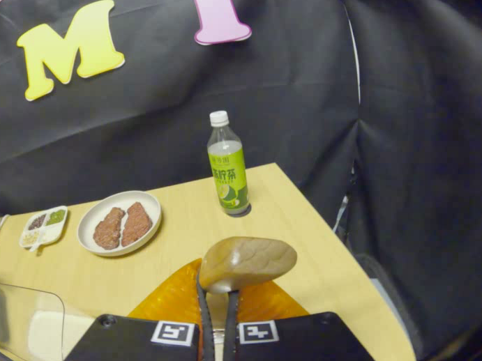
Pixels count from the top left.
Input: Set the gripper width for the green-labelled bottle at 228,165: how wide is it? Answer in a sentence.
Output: The width across the green-labelled bottle at 228,165 works out to 0.058 metres.
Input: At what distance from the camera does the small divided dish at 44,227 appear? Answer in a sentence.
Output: Looking through the camera, the small divided dish at 44,227 is about 0.469 metres away.
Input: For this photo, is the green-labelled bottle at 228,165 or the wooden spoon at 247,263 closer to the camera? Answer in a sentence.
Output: For the green-labelled bottle at 228,165 versus the wooden spoon at 247,263, closer to the camera is the wooden spoon.
